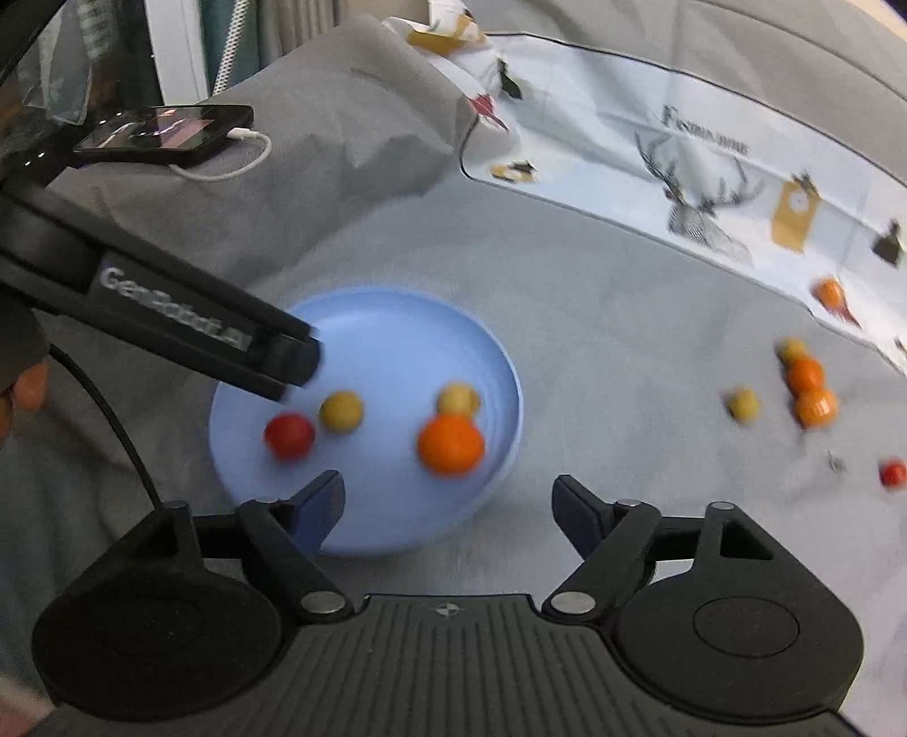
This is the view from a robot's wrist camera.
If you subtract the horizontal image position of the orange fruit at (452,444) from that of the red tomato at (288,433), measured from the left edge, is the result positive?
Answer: no
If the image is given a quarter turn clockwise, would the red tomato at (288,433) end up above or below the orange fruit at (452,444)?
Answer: above
